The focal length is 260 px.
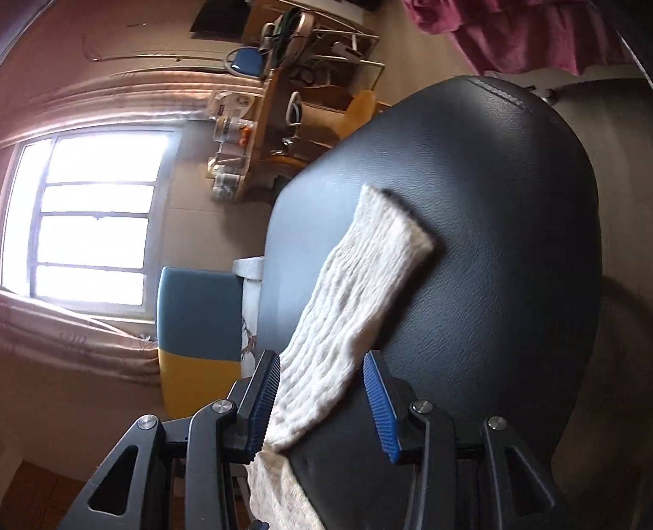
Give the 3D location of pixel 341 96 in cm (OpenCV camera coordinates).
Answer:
(7.1, -79.0, 103.0)

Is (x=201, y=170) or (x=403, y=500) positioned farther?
(x=201, y=170)

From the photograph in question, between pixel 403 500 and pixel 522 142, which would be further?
pixel 403 500

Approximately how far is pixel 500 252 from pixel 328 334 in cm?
18.4

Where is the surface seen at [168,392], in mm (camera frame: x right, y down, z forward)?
(-775, 608, 983)

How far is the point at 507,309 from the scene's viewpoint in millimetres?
102

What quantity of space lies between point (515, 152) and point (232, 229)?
1.396 meters

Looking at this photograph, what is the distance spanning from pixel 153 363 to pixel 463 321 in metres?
1.408

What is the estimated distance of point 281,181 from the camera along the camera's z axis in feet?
4.341

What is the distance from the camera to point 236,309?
1.062m

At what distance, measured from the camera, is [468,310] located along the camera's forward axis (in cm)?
12.3

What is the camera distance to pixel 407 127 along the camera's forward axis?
18.1cm

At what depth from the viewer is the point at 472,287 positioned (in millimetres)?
122

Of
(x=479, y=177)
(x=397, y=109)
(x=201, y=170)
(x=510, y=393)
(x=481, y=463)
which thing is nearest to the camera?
(x=481, y=463)

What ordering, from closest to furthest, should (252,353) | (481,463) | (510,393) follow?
(481,463) < (510,393) < (252,353)

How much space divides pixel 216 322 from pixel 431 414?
111.9 cm

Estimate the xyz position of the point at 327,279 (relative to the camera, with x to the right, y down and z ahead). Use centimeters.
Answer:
(0.1, 1.4, 26.5)

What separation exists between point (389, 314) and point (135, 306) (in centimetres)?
151.5

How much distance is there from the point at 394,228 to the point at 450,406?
12.7 cm

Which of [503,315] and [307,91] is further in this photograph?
[307,91]

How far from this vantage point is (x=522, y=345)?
3.58 inches

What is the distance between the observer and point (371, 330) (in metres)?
0.196

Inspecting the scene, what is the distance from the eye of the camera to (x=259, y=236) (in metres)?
1.403
